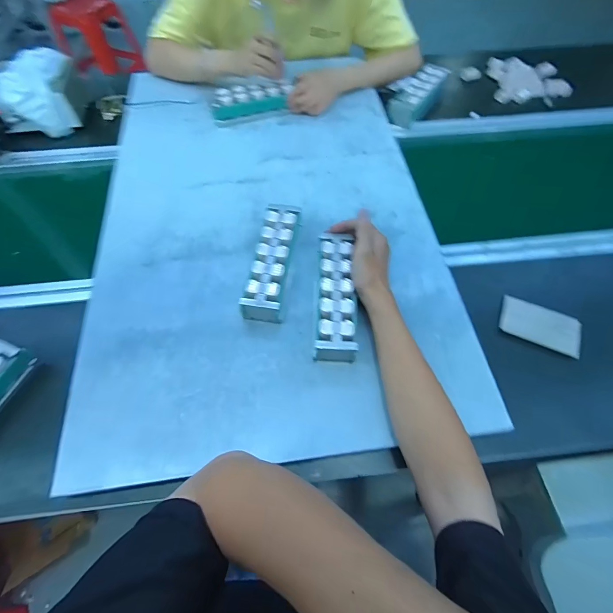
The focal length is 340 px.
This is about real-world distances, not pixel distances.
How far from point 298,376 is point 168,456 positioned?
0.19 metres

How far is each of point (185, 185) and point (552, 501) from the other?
2.574ft

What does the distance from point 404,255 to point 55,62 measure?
0.85 m

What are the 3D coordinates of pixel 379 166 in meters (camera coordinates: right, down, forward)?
(0.140, -0.269, 0.661)

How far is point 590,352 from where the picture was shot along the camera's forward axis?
0.55m

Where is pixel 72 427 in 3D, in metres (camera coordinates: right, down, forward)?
(-0.292, 0.150, 0.429)

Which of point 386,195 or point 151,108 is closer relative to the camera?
point 386,195

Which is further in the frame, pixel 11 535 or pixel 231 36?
pixel 11 535

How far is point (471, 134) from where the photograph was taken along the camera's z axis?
785 millimetres

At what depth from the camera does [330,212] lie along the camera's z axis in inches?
23.79

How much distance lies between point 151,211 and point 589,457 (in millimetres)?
803

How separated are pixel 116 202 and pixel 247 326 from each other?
34.3 cm

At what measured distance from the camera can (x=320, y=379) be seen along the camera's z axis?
46.7cm

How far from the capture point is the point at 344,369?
0.47 m

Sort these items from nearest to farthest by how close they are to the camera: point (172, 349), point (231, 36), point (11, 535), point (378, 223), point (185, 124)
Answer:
point (172, 349) → point (378, 223) → point (185, 124) → point (231, 36) → point (11, 535)

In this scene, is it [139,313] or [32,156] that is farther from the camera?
[32,156]

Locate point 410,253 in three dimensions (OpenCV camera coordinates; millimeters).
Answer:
(168, -85, 556)

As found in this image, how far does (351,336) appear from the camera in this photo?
447 millimetres

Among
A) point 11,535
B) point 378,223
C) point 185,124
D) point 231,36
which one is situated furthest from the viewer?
point 11,535

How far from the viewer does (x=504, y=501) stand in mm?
687

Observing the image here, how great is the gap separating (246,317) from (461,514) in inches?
13.66

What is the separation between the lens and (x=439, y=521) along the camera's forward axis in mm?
337

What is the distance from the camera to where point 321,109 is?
768 millimetres
